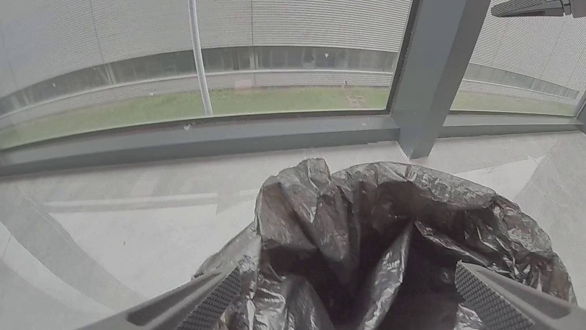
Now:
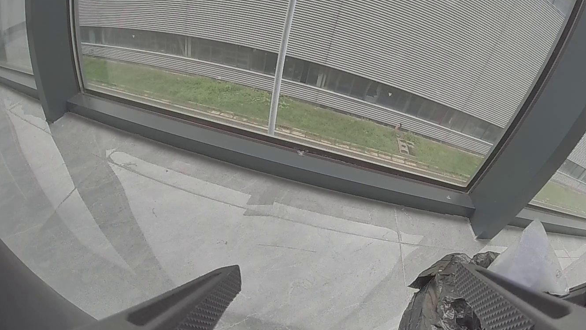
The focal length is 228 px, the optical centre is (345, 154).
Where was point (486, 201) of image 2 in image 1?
[407, 117]
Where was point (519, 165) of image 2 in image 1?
[426, 62]
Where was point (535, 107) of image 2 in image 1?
out of view
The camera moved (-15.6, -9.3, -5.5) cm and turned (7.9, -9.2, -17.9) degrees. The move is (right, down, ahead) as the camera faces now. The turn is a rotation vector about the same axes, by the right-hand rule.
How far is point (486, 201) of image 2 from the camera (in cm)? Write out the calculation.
In image 1: (407, 117)
Lens distortion: too large to triangulate
Depth ~ 60.2 cm
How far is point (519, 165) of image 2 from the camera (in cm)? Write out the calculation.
In image 1: (426, 62)
Lens distortion: too large to triangulate
Depth ~ 51.2 cm
